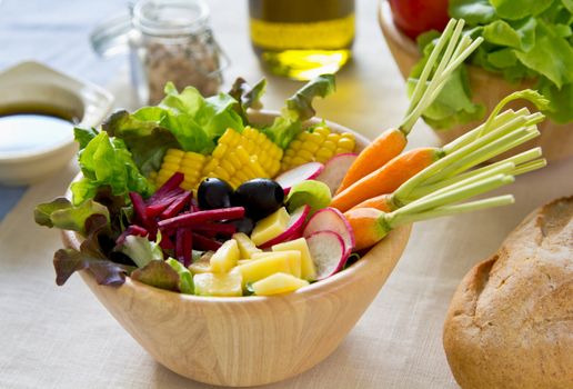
Find the depth of the spot at pixel <494, 271>.
About 70.9 centimeters.

Measure the shredded beetroot at pixel <202, 217> to the sweetcorn cob at pixel <243, 157>, straight line.
About 6.2 centimeters.

What distance separates the black olive at pixel <259, 197> from the camera?
About 69.6 centimeters.

The sweetcorn cob at pixel <243, 157> — depth?
About 73.9 centimeters.

How far from the camera would you say the baby carrot at pixel <424, 208> is?
About 66.0 centimeters.

Looking at this photo, is the spot at pixel <455, 235> or the shredded beetroot at pixel <202, 217> farther from where the picture was taken?
The spot at pixel <455, 235>.

What depth would a depth sensor at the camera report for the yellow cheese cube at pixel <278, 285>?
About 63.8 centimeters.

Say how far the yellow cheese cube at pixel <278, 285> is from the orange carrot at pixel <386, 177>.
About 10.4 centimeters.

